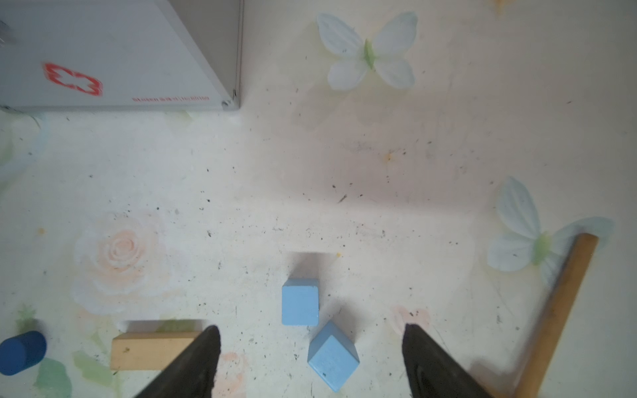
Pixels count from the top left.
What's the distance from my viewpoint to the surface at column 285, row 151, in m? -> Around 0.225 m.
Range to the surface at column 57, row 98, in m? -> Around 0.210 m.
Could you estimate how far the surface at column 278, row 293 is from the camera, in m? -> Around 0.211 m.
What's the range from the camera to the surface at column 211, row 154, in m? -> Around 0.227 m.
